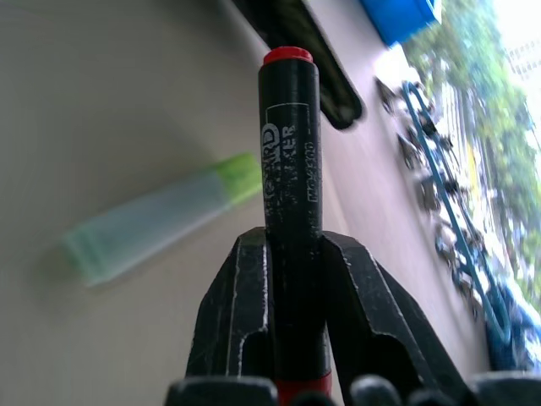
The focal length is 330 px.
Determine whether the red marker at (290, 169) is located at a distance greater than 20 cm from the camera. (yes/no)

no

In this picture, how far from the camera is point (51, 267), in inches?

roughly 3.8 in

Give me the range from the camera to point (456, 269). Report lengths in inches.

roughly 15.0 in

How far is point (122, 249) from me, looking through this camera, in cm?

roughly 10.8 cm

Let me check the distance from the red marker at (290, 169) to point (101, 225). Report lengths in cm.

roughly 6.3 cm

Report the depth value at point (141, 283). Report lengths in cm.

roughly 11.2 cm

